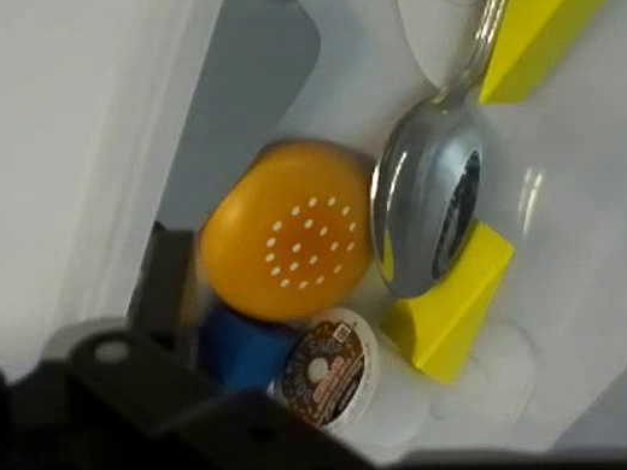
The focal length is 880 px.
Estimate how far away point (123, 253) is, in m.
0.329
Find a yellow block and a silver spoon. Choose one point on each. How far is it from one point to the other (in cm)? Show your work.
Yellow block: pixel (453, 300), depth ~ 36.8 cm
Silver spoon: pixel (429, 192), depth ~ 34.4 cm
Difference in the image plane ~ 4.8 cm
Depth difference = 36.8 - 34.4 = 2.4 cm
Distance = sqrt(difference in the image plane**2 + depth difference**2) = sqrt(4.8**2 + 2.4**2) = 5.4 cm
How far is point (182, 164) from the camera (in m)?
0.320
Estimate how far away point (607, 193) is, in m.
0.413
